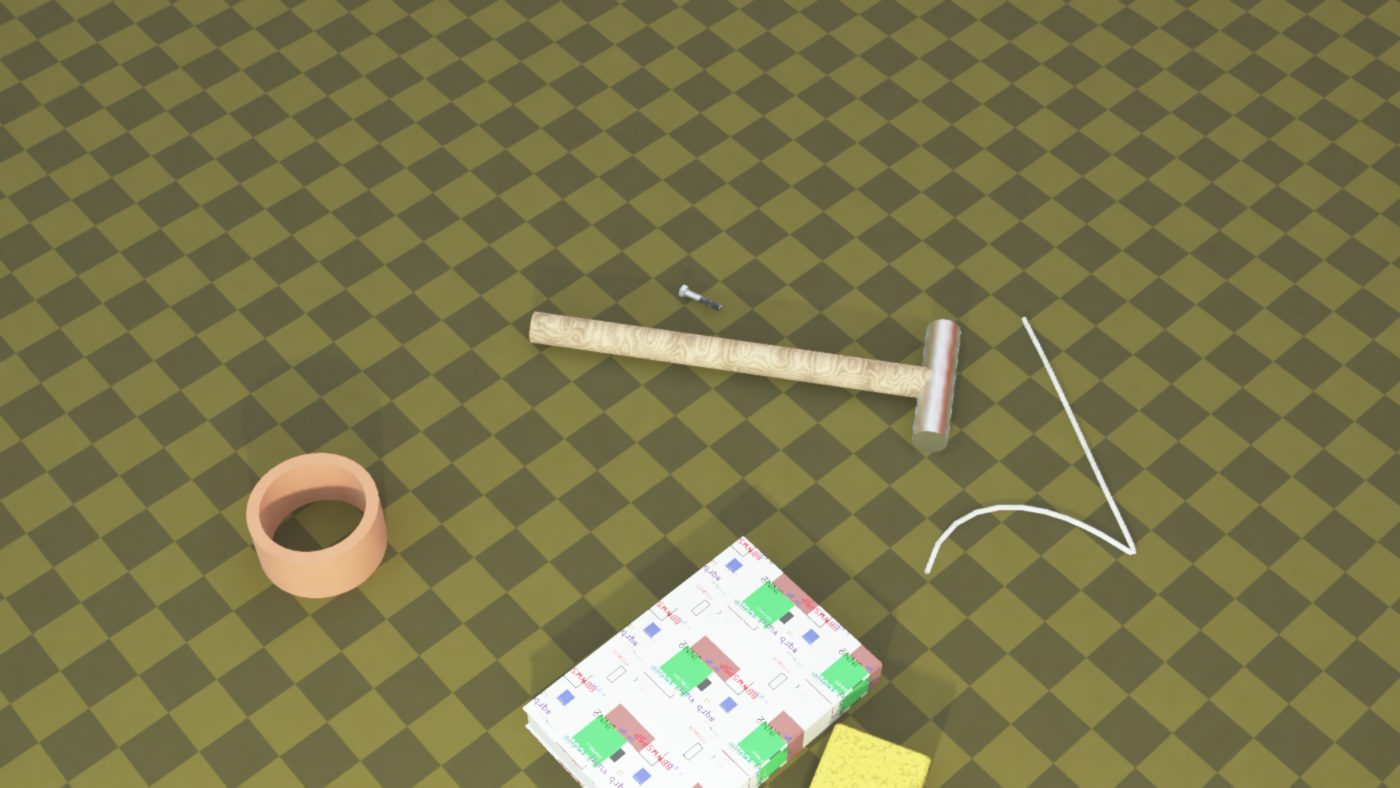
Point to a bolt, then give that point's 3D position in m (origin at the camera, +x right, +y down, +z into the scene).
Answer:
(699,298), at (0.000, -0.077, 1.488)

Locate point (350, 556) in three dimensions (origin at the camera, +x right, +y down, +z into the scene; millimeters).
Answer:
(-246, 115, 1302)

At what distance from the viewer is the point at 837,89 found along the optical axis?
5.394ft

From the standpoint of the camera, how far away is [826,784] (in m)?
1.199

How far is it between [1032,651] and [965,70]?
0.592m

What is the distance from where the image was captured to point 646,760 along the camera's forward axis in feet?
4.009

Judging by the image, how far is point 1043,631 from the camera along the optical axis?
4.309 feet

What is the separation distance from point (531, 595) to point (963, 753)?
0.325m

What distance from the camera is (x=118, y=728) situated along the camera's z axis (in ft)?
4.147

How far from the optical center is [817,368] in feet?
4.679

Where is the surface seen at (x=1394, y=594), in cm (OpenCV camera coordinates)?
(50.1, 14.5, 133.3)

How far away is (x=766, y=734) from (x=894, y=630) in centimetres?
13.7

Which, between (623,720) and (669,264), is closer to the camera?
(623,720)

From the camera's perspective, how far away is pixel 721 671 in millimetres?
1262

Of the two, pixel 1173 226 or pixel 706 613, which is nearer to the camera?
pixel 706 613

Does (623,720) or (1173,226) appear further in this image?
(1173,226)

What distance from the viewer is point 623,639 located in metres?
1.277

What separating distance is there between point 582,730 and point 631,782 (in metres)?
0.050
